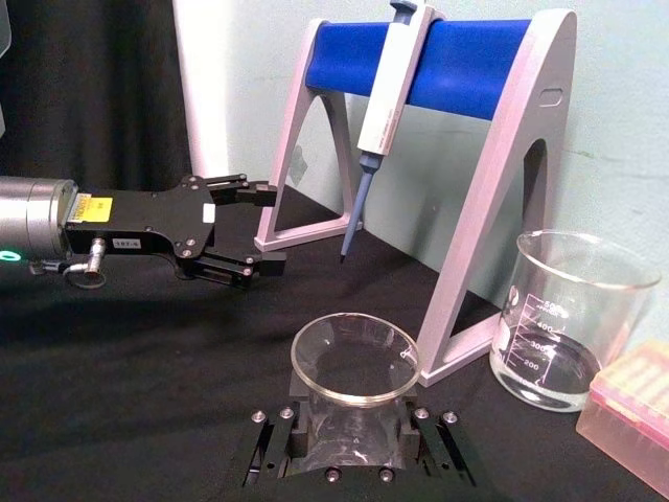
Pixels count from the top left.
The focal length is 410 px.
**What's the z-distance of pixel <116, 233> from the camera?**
Estimated at 28.0 centimetres.

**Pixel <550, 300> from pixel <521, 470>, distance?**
I get 11.5 centimetres.

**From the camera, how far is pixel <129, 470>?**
Maybe 25.4 centimetres.

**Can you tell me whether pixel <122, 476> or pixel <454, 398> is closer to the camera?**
Pixel <122, 476>, I think.

